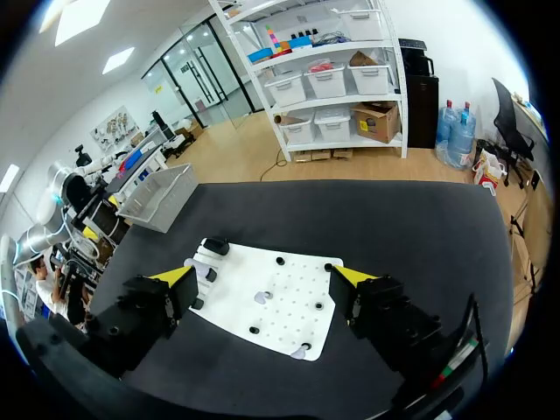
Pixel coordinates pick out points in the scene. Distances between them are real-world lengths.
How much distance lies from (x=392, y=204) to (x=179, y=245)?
1.601 ft

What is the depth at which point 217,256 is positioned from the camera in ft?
1.151

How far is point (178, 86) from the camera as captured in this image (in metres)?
3.199

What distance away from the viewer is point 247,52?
3.962 feet

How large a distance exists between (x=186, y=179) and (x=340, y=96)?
122.7 cm

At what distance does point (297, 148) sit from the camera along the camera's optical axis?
1.689m

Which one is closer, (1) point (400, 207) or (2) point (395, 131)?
(1) point (400, 207)

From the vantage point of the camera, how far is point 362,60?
0.952m

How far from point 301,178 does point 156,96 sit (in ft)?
14.248

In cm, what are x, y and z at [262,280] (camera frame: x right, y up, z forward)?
(-1.2, -12.4, 28.4)

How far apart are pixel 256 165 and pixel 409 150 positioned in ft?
5.236

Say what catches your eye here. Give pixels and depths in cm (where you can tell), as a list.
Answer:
- board (289,293): 25.3 cm
- grey box (162,197)

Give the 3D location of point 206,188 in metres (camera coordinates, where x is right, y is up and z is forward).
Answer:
(-0.201, 0.049, 0.563)

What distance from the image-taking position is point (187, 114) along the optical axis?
12.409ft

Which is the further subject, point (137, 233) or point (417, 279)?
point (137, 233)

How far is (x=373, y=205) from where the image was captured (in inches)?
11.86

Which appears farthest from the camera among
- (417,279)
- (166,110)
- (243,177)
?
(166,110)

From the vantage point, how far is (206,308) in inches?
10.95
